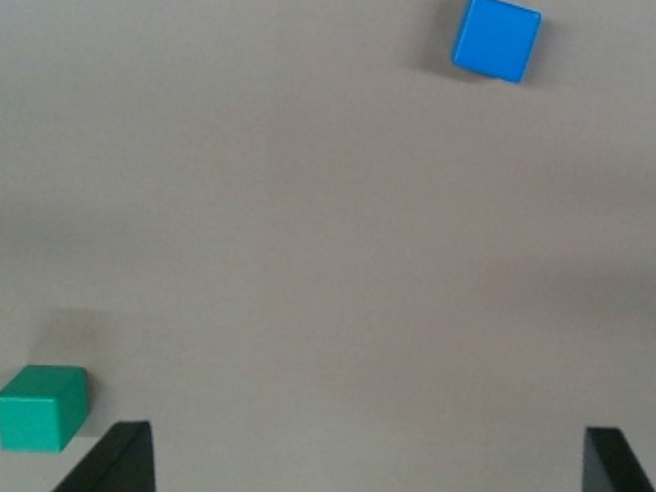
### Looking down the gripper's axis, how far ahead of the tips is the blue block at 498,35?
35 cm

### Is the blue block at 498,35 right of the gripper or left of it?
right

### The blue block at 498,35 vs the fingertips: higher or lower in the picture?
higher

